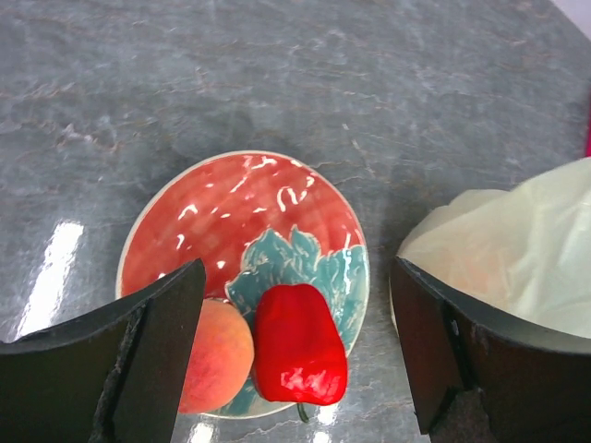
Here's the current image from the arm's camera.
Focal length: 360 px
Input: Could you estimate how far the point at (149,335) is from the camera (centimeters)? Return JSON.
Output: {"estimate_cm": 9.4}
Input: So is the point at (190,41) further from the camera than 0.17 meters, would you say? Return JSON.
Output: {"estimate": true}
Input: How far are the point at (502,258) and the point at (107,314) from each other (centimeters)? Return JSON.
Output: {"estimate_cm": 24.4}
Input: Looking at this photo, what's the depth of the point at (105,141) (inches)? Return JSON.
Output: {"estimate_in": 10.8}
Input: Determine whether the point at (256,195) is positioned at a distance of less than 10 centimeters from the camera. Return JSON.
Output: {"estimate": false}
